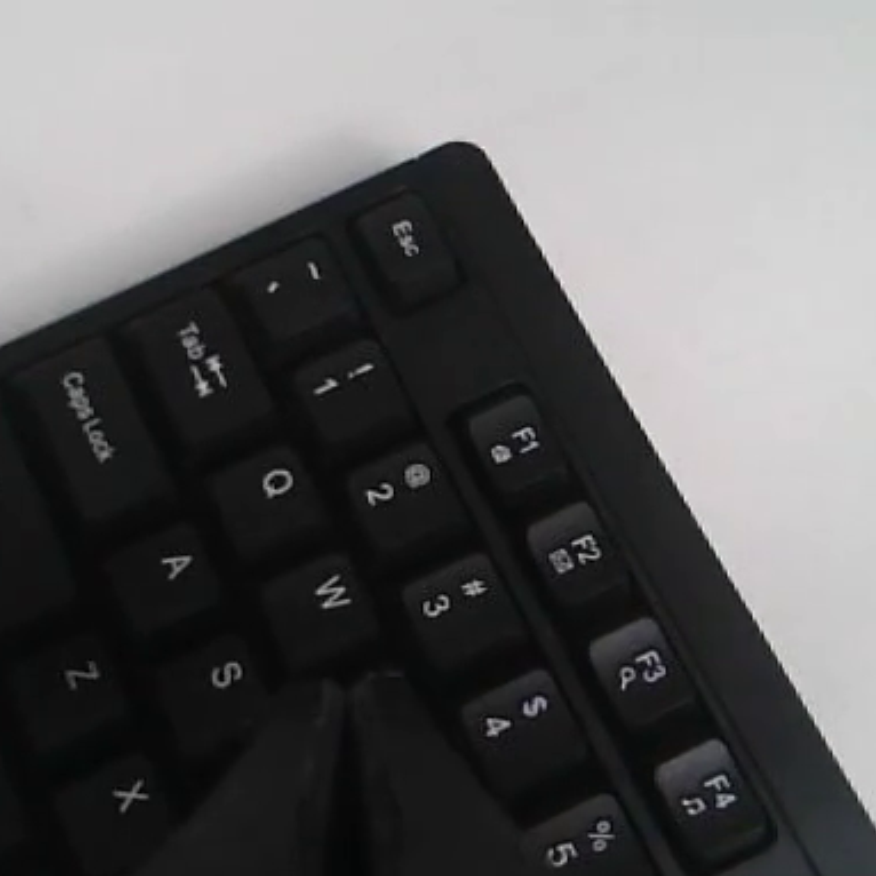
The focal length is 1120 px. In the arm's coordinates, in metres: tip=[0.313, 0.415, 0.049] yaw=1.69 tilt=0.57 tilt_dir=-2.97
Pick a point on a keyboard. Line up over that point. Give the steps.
Keyboard: pixel (344, 447)
Where the gripper would land: (341, 795)
Gap right in the image: about -0.001 m
Gap up in the image: about 0.052 m
Image right, in the arm's axes = (cos(yaw), sin(yaw)) = (cos(1.69), sin(1.69)) = (-0.119, 0.993)
Image up, in the arm's axes = (-sin(yaw), cos(yaw)) = (-0.993, -0.119)
Move = gap right * image right + gap up * image up = -0.001 * (-0.119, 0.993) + 0.052 * (-0.993, -0.119) = (-0.052, -0.007) m
New position = tip + move = (0.313, 0.415) + (-0.052, -0.007) = (0.261, 0.408) m
Distance to move = sqrt((-0.052)^2 + (-0.007)^2) = 0.052 m
Lined up already (within 0.02 m)? 0.052 >= 0.02, so no
